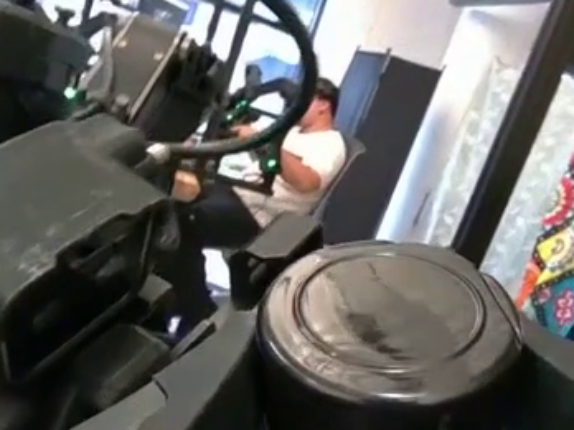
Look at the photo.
Question: Find the depth of the surface at 452,185. Report lengths in m. Digits only.
Answer: 1.925

Question: Judging by depth only, is the dark grey lid at pixel 386,310 nearer to the viewer than the surface at 167,303? Answer yes or no.
Answer: Yes.

Question: Please compute the straight-line distance between the surface at 33,422 and the dark grey lid at pixel 386,310. Report lengths in m. Digits only.
Answer: 0.111

Question: Figure out whether the surface at 526,259 or the surface at 452,284 is nearer the camera.
Answer: surface at 452,284

Question: Find which of the surface at 277,320 and the surface at 33,422 lies farther from the camera.
Answer: surface at 33,422

